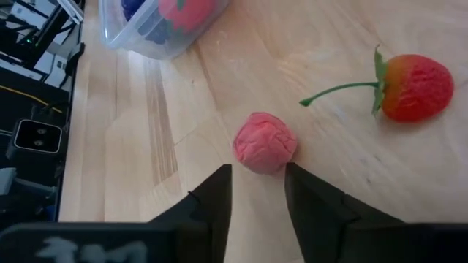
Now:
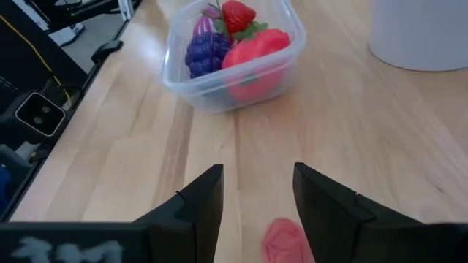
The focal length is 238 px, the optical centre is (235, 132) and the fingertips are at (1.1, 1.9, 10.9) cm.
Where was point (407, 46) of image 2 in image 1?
out of view
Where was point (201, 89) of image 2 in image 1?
[142, 29]
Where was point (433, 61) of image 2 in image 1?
out of view
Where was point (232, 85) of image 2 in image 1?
[170, 11]
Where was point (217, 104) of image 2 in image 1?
[175, 46]
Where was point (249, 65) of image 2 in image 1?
out of view
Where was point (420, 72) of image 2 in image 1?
out of view
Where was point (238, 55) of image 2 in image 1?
out of view
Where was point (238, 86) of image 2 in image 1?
[178, 11]
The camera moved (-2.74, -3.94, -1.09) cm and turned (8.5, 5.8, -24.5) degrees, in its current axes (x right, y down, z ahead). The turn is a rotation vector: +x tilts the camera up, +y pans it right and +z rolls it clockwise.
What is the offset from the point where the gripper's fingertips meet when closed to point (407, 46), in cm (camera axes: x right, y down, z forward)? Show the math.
Same point in image 1: out of view, so can't triangulate
Depth ≈ 17.9 cm
Right of the camera ≈ 13.2 cm
Down from the camera ≈ -6.6 cm
Offset = (right, down, depth) − fingertips = (13.2, -6.6, 17.9) − (1.1, 1.9, 10.9) = (12.1, -8.5, 7.0) cm
Between the fingers? no
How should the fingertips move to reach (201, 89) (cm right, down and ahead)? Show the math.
Same point in image 1: (142, 29)
Lens distortion: small
Without the rotation = (142, 29) rotated by (-8.5, -5.8, 24.5) degrees = (164, 32)
Parallax in y = 32 − 89 = -57 px
Pixels from centre = 32 − 132 = -100 px
Depth = (focal length × move down − pixels from centre × move ahead) ÷ parallax = (238 × (-3.94) − (-100) × (-1.09)) ÷ (-57) = (-937.72 − 109) ÷ (-57) = -1046.72 ÷ (-57) = 18.4 cm
Right of the camera = (x − centre x) × depth ÷ focal length = (201 − 235) × 18.4 ÷ 238 = -2.6 cm
Down from the camera = (y − centre y) × depth ÷ focal length = (89 − 132) × 18.4 ÷ 238 = -3.3 cm
Offset = (right, down, depth) − fingertips = (-2.6, -3.3, 18.4) − (1.1, 1.9, 10.9) = (-3.7, -5.2, 7.5) cm
Between the fingers? no
